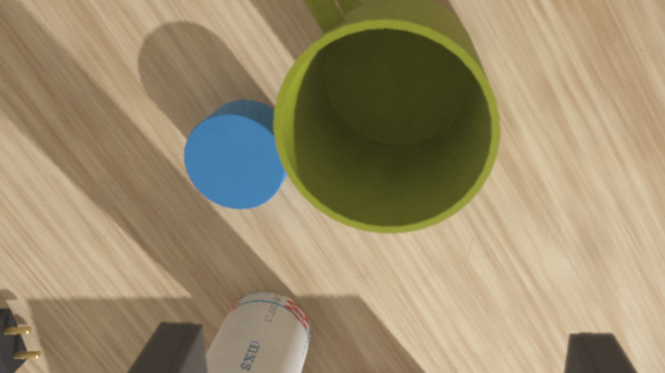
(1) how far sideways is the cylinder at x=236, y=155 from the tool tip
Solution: 7.7 cm left
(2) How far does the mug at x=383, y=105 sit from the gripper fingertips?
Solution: 17.6 cm
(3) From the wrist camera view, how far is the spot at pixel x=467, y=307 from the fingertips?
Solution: 21.9 cm
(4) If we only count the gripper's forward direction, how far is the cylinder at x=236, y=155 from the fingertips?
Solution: 15.9 cm
